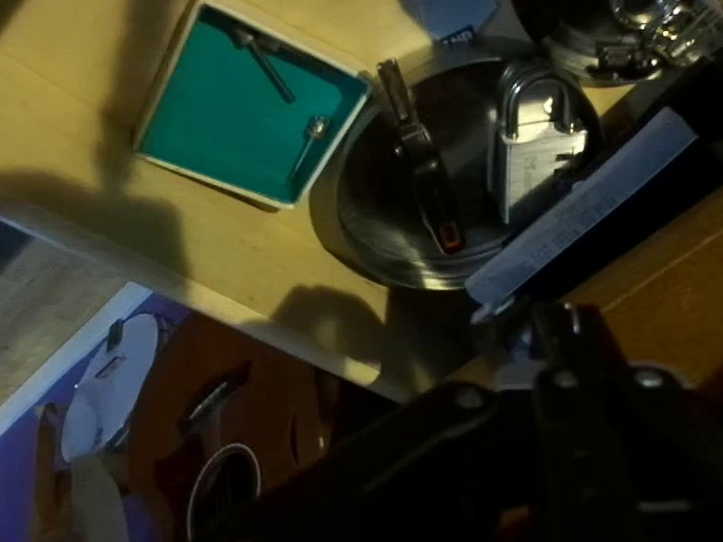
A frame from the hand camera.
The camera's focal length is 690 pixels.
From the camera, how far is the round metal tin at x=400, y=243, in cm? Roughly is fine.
34 cm
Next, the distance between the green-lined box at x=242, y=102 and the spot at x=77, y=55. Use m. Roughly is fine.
0.06 m
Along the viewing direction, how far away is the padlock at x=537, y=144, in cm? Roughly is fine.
31 cm
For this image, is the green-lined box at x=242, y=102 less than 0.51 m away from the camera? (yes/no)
yes
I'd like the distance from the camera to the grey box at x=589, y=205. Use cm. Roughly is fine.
29 cm
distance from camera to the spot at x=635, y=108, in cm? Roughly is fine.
31 cm
